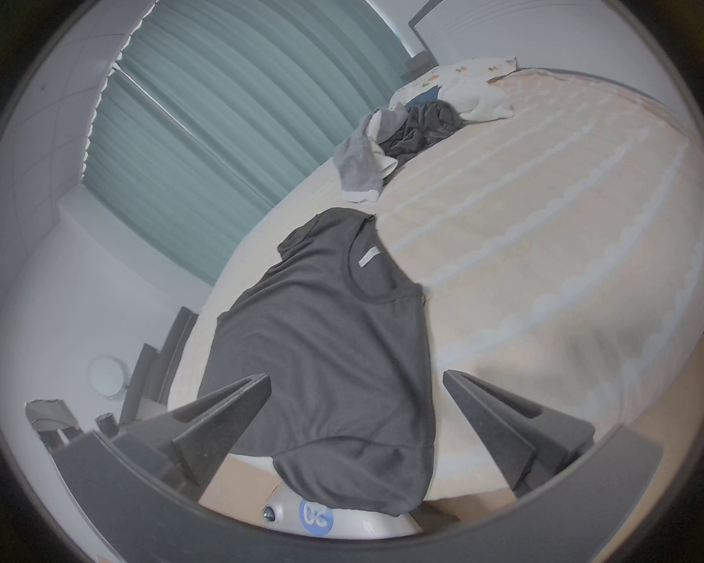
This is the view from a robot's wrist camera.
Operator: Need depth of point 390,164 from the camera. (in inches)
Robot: Looks like 13.7 in.
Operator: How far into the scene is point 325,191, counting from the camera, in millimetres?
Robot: Roughly 619 mm.
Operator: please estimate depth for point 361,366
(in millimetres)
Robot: I'd say 169 mm.
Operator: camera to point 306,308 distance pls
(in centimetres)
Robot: Around 28.9 cm.
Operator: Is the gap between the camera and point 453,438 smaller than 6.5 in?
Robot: yes
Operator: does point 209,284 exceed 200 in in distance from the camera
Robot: no
